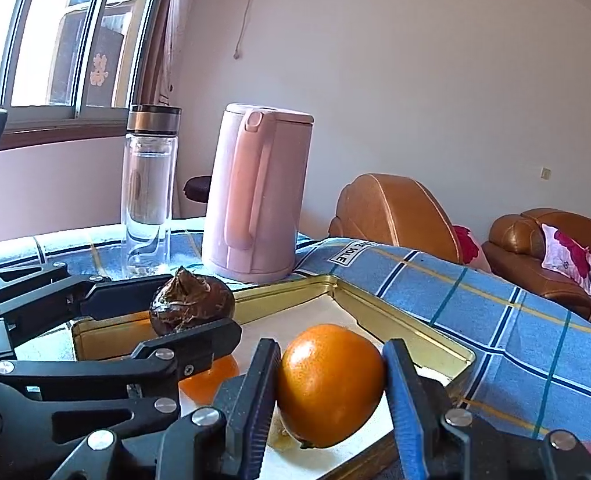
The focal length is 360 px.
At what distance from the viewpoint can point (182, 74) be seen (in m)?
2.34

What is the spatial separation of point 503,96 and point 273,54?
5.633 feet

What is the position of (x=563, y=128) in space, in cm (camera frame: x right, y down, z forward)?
(214.3, -95.1, 218.9)

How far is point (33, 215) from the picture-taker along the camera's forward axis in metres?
1.21

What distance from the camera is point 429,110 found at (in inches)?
90.27

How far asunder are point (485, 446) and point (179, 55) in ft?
8.32

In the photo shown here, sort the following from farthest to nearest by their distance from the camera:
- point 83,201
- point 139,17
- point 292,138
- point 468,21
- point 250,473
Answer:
point 468,21
point 139,17
point 83,201
point 292,138
point 250,473

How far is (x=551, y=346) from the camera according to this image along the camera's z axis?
30.9cm

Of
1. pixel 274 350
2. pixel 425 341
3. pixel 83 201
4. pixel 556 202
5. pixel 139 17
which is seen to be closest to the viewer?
pixel 274 350

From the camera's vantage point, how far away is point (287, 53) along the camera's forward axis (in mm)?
2259

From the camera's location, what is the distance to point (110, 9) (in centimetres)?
155.9

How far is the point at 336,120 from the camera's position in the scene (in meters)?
2.38

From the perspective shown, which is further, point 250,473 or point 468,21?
point 468,21

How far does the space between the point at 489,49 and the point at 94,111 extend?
263.5 cm

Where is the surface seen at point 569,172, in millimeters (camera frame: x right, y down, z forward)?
(2234, -597, 2274)

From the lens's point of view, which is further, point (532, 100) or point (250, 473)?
point (532, 100)

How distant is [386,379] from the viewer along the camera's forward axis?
0.334ft

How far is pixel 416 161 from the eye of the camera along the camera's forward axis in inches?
94.71

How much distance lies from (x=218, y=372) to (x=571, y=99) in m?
3.22

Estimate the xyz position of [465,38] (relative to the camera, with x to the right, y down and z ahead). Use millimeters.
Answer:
(1201, -1506, 2103)

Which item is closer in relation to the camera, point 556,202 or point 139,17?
point 139,17

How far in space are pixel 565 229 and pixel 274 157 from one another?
268.7 cm

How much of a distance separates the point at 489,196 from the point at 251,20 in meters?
2.20
